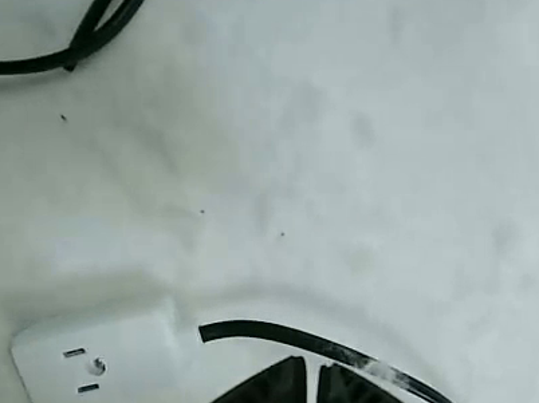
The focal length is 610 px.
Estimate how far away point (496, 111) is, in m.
0.178
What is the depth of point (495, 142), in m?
0.181
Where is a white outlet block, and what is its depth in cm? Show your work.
Position in the image: (107, 355)
Edge pixels: (21, 375), (176, 339)
Size in pixels = sqrt((176 - 21)^2 + (375 - 339)^2) = 159 px
Actual size: about 5.5 cm
Distance from the camera = focal length * actual size / size in pixels = 610 * 5.5 / 159 = 21.1 cm
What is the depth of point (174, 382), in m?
0.209
